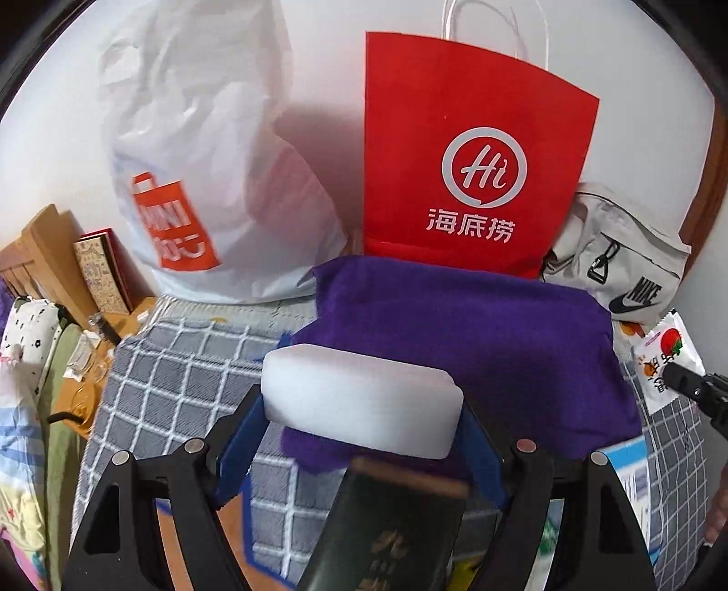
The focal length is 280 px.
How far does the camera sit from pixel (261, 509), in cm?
Depth: 17.3 centimeters.
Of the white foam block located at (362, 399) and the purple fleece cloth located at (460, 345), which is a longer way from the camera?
The purple fleece cloth is more distant.
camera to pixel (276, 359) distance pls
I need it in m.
About 0.101 meters.
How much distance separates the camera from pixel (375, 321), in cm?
About 25.8 centimeters.
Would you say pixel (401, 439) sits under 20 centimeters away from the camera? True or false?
true
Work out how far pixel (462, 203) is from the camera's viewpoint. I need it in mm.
About 247 millimeters from the camera.
